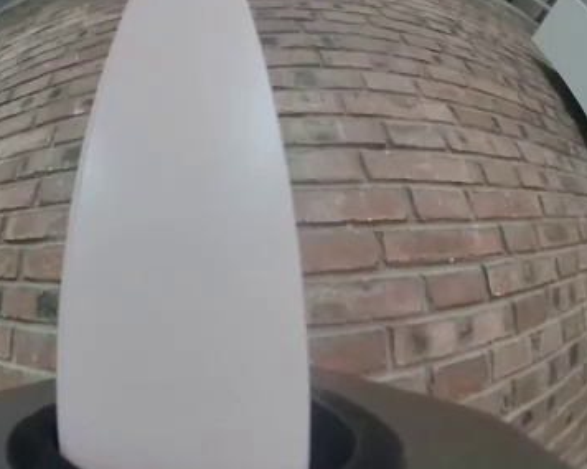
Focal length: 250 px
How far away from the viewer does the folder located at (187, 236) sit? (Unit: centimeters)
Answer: 5.5cm.
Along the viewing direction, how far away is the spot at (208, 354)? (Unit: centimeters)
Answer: 4.9cm.
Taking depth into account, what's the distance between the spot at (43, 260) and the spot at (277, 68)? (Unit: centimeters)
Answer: 47.9cm.
